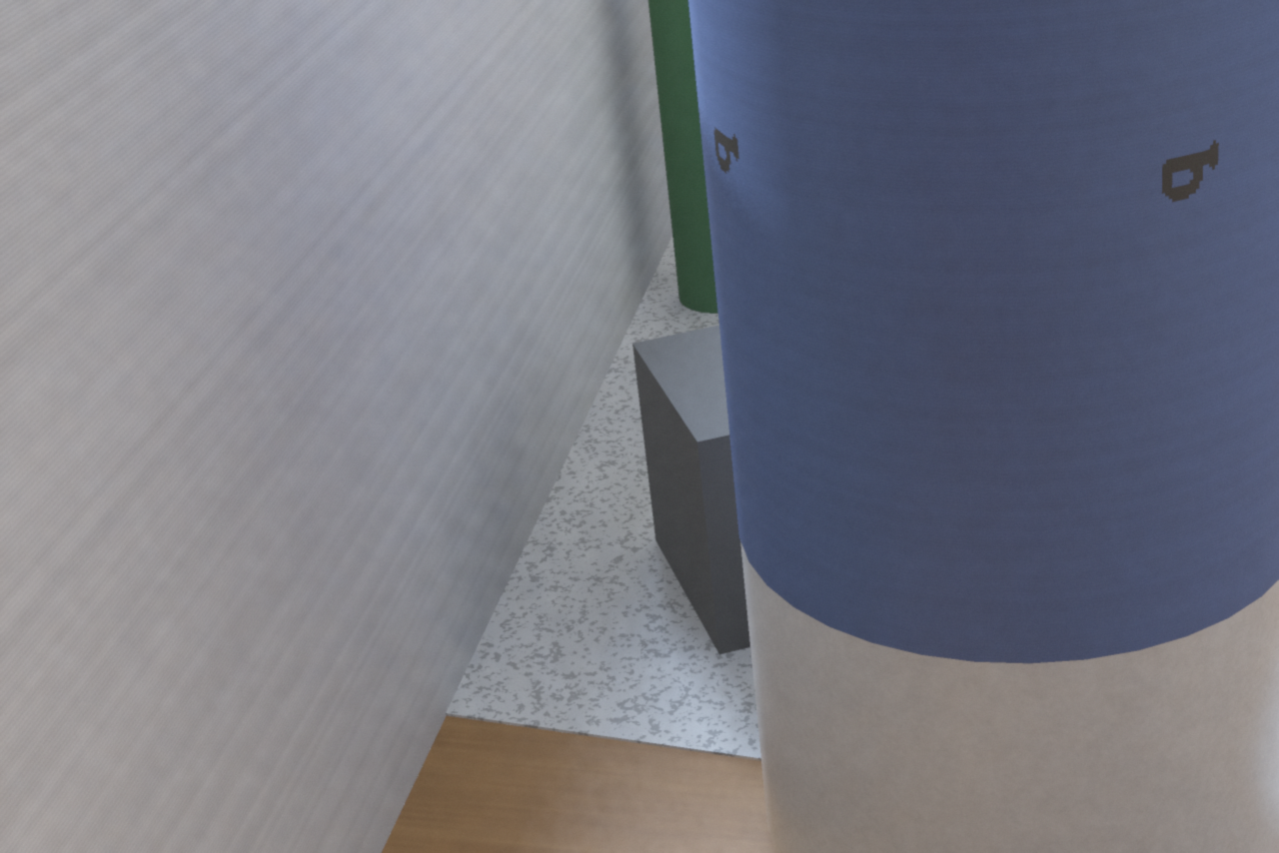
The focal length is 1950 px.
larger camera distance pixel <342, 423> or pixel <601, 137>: pixel <601, 137>
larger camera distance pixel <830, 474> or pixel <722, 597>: pixel <722, 597>
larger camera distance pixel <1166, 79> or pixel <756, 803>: pixel <756, 803>
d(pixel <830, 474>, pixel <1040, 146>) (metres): 0.040
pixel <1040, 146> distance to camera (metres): 0.162
